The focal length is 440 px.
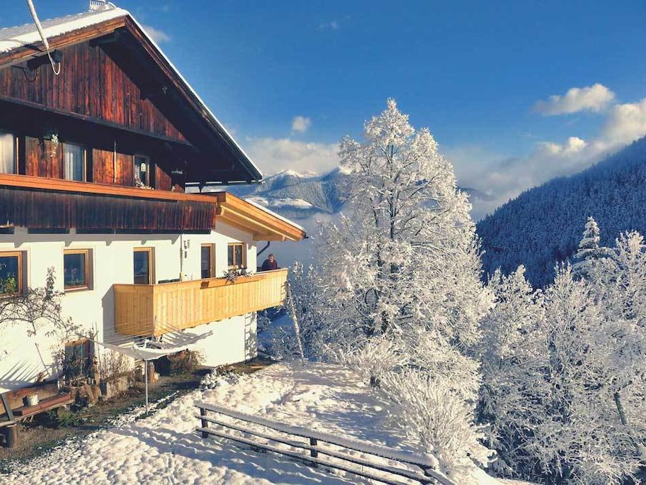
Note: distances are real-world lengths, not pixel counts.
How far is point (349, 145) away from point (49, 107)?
11.6 meters

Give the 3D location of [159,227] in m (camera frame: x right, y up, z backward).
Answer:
(-4.94, 0.46, -13.18)

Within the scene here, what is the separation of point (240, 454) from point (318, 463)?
183 cm

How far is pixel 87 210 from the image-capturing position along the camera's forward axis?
11.1m

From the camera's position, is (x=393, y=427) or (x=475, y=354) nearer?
(x=393, y=427)

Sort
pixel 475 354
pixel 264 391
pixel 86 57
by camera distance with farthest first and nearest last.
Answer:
pixel 475 354 > pixel 264 391 > pixel 86 57

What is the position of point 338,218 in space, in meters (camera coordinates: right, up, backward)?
(0.72, 1.10, -19.83)

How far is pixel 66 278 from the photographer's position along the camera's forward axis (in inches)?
467

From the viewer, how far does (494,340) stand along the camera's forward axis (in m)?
23.2

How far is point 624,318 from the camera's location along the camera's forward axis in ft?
82.3

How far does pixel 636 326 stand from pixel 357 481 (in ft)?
70.2

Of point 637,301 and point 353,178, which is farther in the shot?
point 637,301

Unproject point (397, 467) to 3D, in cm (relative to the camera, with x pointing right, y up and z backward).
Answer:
(159, -478, -934)

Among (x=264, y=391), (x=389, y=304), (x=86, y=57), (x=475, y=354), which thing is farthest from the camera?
(x=475, y=354)

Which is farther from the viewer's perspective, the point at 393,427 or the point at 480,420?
the point at 480,420

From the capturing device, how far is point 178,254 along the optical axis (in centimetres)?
1535

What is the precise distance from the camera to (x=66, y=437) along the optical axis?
1013 centimetres

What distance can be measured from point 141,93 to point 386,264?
11.1 m

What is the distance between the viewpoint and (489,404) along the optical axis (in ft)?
73.6

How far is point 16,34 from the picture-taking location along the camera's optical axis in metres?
11.1

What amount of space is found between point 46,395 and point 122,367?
2.39 meters

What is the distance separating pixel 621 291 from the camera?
27355mm

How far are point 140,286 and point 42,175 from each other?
3825 millimetres
